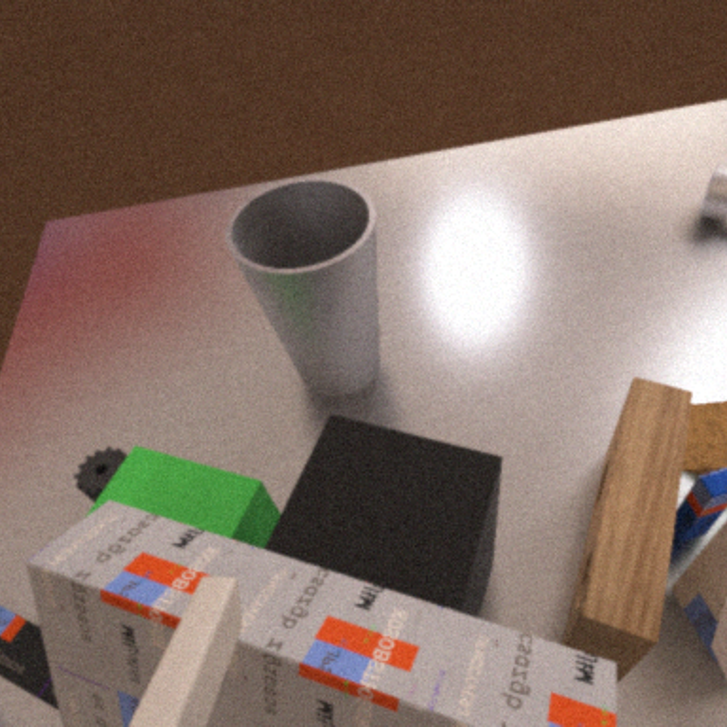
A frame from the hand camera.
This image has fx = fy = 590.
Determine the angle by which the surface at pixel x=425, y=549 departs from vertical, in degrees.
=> 90
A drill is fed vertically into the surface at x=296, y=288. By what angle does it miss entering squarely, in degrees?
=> 84
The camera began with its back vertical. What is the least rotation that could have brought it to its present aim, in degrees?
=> 50
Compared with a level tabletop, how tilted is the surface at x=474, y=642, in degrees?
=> 29
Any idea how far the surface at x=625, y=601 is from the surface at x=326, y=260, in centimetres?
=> 23.9
